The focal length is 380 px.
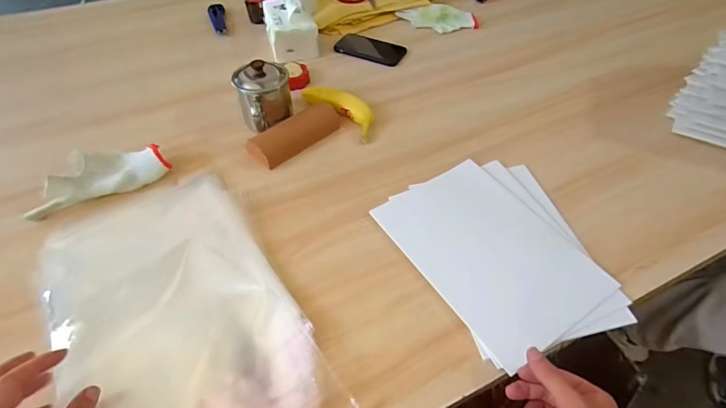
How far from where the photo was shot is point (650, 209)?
1.892ft

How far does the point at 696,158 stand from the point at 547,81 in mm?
287

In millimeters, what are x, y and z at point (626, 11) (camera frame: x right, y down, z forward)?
(668, -487, 975)

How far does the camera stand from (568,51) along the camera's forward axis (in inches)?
32.99

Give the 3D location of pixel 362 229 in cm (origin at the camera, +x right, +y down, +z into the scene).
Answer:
(0.0, 3.5, 53.9)

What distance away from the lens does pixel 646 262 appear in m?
0.503

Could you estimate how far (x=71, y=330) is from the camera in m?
0.423

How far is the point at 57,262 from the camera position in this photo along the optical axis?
19.13 inches

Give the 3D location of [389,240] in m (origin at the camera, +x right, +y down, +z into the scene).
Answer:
(0.036, 0.050, 0.525)

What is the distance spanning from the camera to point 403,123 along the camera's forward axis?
27.07 inches

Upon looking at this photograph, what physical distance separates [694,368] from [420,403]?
1220 mm

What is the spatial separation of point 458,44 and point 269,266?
67.3 cm

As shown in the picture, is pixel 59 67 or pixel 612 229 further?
pixel 59 67

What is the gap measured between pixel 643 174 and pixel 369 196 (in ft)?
1.448

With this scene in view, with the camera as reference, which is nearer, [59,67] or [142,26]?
[59,67]

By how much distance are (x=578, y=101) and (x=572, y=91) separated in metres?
0.035

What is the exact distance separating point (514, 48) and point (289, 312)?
29.59 inches

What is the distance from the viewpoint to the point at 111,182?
551mm

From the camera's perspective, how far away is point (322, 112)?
65.9cm

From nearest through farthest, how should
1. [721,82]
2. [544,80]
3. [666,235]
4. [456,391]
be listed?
[456,391] < [666,235] < [721,82] < [544,80]

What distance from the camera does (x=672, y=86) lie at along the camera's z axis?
735 mm

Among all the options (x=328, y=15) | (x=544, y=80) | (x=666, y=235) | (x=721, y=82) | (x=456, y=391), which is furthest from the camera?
(x=328, y=15)

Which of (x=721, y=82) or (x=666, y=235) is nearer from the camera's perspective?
(x=666, y=235)
